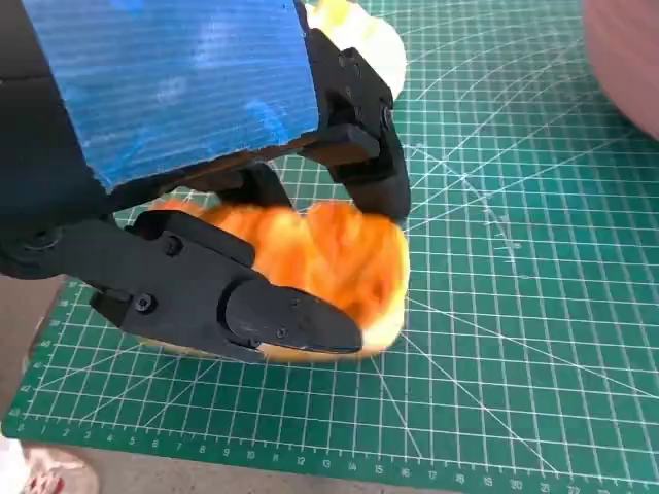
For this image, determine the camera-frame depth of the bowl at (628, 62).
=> 17.4cm
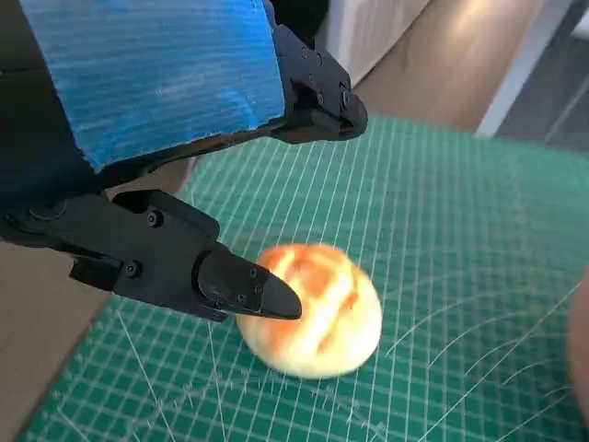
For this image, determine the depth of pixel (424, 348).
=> 20.8cm
